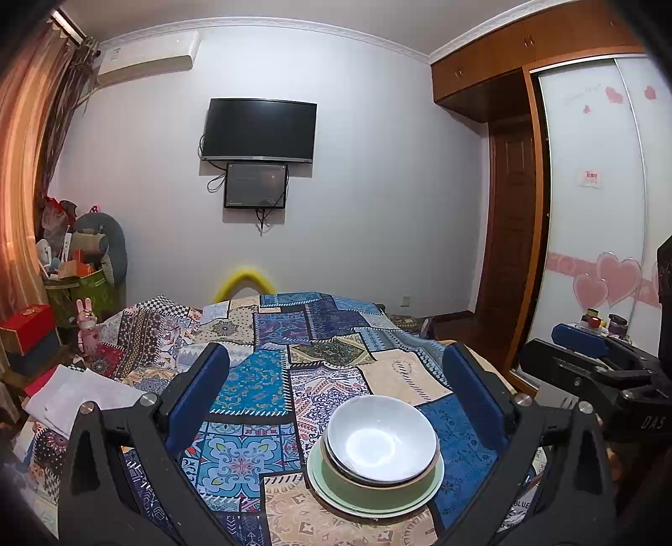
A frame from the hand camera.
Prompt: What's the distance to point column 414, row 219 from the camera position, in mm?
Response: 1996mm

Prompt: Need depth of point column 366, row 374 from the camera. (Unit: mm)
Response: 561mm

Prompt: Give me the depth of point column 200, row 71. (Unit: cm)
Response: 122.1cm

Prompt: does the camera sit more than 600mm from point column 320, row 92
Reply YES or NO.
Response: YES

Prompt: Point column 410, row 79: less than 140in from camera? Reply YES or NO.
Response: YES

